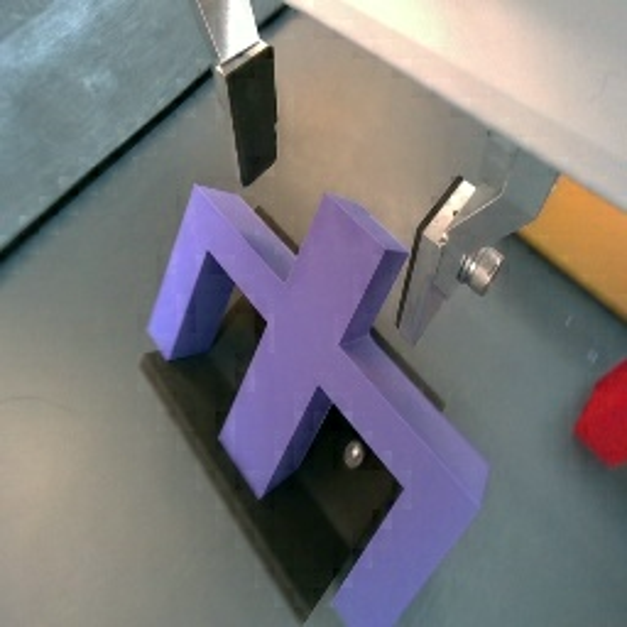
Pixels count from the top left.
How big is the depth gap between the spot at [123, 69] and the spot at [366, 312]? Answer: The spot at [123, 69] is farther by 13.1 centimeters.
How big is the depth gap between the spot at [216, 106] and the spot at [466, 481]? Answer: The spot at [216, 106] is farther by 17.7 centimeters.
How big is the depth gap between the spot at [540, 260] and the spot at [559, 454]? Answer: The spot at [540, 260] is farther by 3.9 centimeters.
